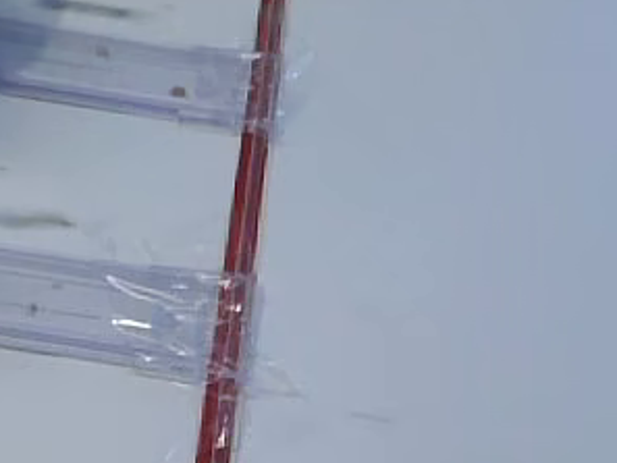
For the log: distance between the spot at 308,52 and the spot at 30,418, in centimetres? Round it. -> About 20 cm, straight-line.
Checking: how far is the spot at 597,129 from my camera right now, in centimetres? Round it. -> Looks like 42 cm.
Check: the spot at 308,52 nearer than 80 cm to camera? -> Yes.
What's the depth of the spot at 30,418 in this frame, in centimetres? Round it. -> About 30 cm.
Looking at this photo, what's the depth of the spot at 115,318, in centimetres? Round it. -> The camera is 33 cm from the spot at 115,318.
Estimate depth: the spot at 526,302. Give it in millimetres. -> That's 364 mm.
